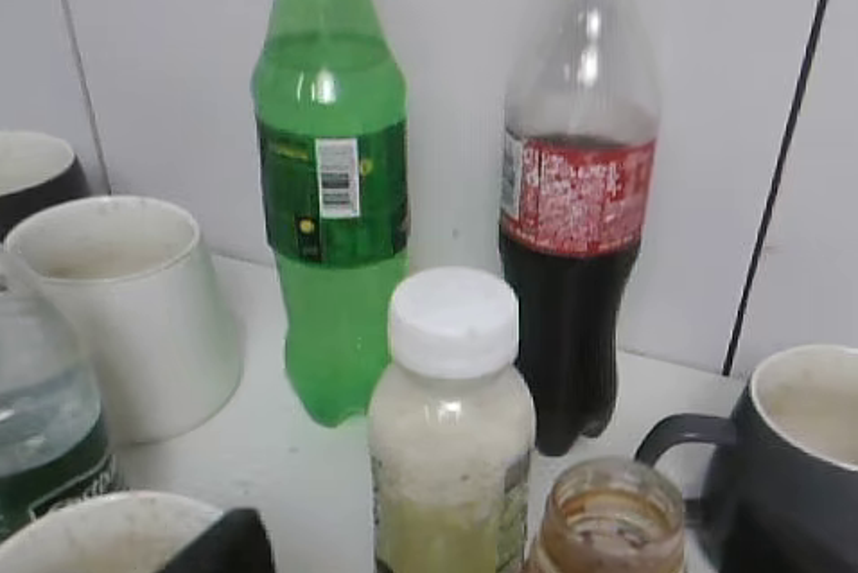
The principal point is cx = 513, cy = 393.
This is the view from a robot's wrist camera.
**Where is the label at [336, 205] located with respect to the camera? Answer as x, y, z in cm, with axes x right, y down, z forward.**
(-7.1, -7.5, 35.2)

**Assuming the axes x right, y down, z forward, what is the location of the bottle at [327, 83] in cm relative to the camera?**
(-6.9, -11.5, 33.0)

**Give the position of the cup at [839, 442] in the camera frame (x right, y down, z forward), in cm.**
(13.4, 2.0, 36.4)

